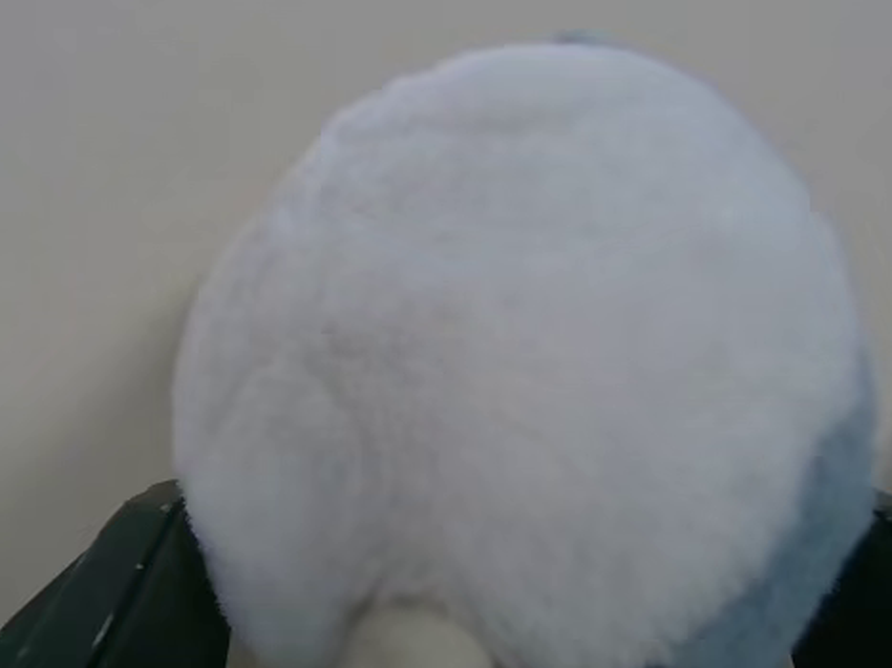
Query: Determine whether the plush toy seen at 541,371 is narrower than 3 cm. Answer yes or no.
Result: no
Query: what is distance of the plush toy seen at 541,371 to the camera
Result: 6.3 cm
